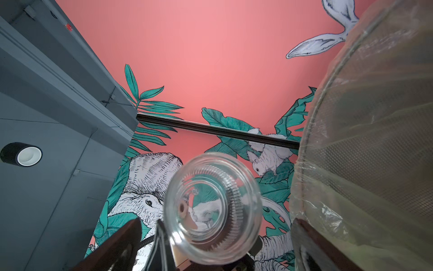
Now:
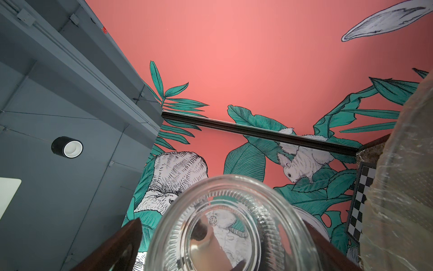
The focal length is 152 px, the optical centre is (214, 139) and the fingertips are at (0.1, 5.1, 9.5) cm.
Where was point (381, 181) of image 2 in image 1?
[301, 156]
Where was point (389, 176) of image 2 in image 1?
[305, 152]
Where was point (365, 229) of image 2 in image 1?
[292, 189]
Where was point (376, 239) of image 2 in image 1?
[297, 194]
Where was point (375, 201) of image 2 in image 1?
[298, 170]
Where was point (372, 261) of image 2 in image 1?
[294, 208]
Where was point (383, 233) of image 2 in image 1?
[301, 189]
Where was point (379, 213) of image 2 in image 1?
[300, 177]
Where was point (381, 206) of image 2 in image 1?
[301, 173]
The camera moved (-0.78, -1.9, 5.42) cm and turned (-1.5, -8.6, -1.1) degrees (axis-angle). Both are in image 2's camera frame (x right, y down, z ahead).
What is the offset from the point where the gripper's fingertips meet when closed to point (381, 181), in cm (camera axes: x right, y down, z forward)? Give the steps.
Same point in image 1: (301, 156)
Lens distortion: small
Without the rotation = (301, 156) rotated by (1.5, 8.6, 1.1) degrees = (334, 156)
Shift in x = 334 - 381 = -47 px
Pixels from centre = 334 - 214 = 120 px
Depth = (focal length * move right - pixels from centre * move ahead) / shift = (152 * (-0.78) - 120 * 5.42) / (-47) = (-118.56 - 650.4) / (-47) = -768.96 / (-47) = 16.4 cm
Right of the camera ~ 18.1 cm
Down from the camera ~ 4.3 cm
Offset = (right, down, depth) - fingertips = (18.1, 4.3, 16.4) - (0.1, 5.1, 9.5) = (18.0, -0.8, 6.9) cm
If I closed now, would that point be between the fingertips? no
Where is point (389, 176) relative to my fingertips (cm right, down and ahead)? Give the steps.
Same point in image 1: (305, 152)
Lens distortion: small
Without the rotation = (305, 152) rotated by (1.5, 8.6, 1.1) degrees = (339, 151)
Shift in x = 339 - 389 = -50 px
Pixels from centre = 339 - 214 = 125 px
Depth = (focal length * move right - pixels from centre * move ahead) / shift = (152 * (-0.78) - 125 * 5.42) / (-50) = (-118.56 - 677.5) / (-50) = -796.06 / (-50) = 15.9 cm
Right of the camera ~ 18.4 cm
Down from the camera ~ 3.6 cm
Offset = (right, down, depth) - fingertips = (18.4, 3.6, 15.9) - (0.1, 5.1, 9.5) = (18.3, -1.5, 6.4) cm
If I closed now, would that point be between the fingertips? no
